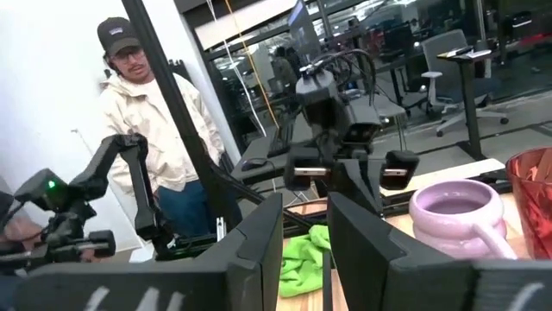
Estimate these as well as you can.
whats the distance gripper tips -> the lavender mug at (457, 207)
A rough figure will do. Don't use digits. Twenty-nine centimetres
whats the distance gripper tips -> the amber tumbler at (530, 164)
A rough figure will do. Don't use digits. Thirty-three centimetres
